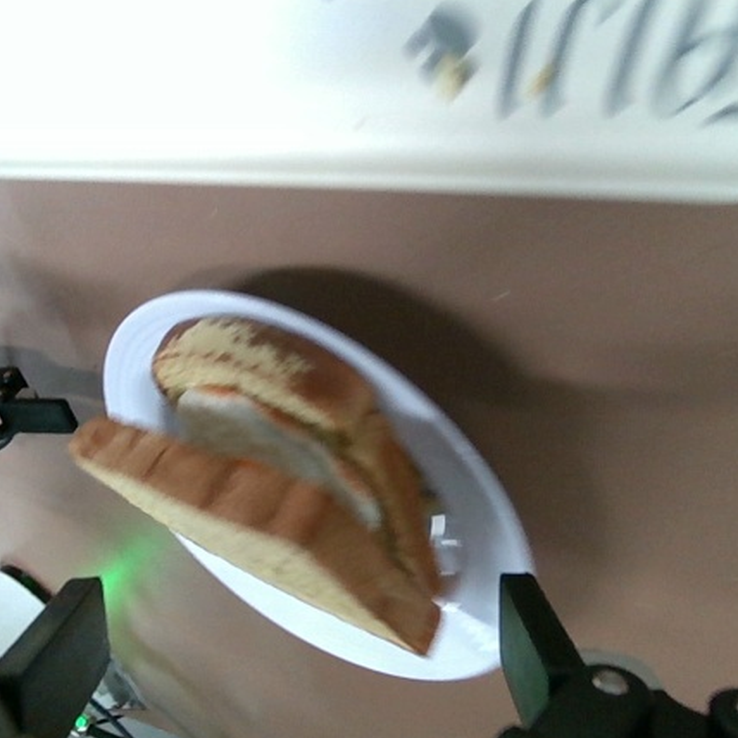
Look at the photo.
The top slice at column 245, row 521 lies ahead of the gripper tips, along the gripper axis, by 70 mm.
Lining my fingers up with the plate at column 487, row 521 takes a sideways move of 62 mm right.
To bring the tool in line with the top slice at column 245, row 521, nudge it left.
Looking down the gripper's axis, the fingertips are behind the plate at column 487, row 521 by 77 mm.
